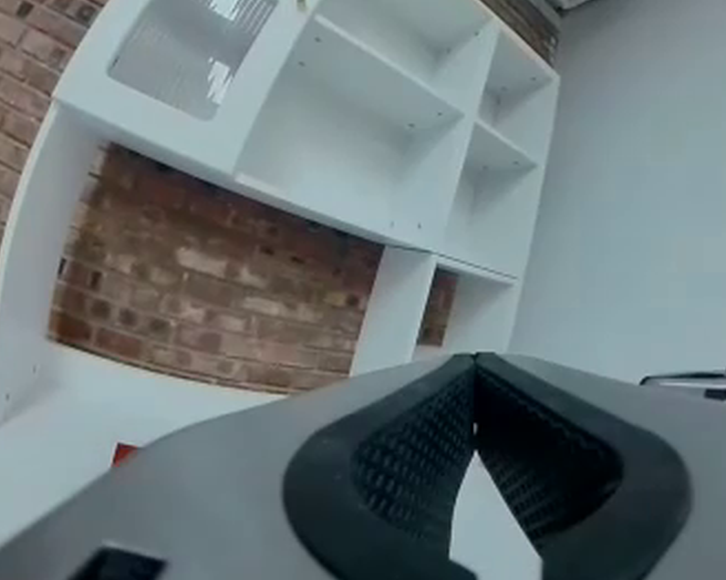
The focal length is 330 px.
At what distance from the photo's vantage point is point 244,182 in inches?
20.44

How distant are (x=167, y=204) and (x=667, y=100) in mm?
1493

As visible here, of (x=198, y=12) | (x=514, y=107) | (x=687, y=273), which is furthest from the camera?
(x=514, y=107)

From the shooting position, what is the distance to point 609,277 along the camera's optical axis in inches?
33.76

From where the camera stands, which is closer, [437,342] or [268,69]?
[268,69]

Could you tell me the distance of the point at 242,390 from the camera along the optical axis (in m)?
0.82

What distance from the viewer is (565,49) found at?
1.07 meters

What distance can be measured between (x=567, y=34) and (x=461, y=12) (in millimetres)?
948

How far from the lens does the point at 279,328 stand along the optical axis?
0.90m

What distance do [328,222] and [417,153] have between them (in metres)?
0.30

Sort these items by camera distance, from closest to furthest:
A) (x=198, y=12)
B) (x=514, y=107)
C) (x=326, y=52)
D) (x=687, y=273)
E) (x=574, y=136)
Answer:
(x=198, y=12) → (x=326, y=52) → (x=687, y=273) → (x=514, y=107) → (x=574, y=136)

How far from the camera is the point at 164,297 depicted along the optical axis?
78.6 centimetres

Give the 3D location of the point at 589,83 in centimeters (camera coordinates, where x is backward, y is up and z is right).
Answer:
(-95.2, 81.3, 88.3)

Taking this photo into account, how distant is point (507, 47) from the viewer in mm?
695

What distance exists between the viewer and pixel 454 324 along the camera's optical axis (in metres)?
0.97

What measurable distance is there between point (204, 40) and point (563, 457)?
2.038 feet

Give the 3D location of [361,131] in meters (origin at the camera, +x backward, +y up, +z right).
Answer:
(-0.798, 0.394, -0.018)

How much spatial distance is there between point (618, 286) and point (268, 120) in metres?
1.06

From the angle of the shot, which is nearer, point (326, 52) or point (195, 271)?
point (326, 52)

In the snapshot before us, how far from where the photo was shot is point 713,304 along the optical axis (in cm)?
57.6

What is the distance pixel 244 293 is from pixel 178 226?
0.707ft

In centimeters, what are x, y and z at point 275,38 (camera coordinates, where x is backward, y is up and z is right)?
(-46.0, 38.8, -16.8)

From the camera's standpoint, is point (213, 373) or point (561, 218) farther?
point (561, 218)
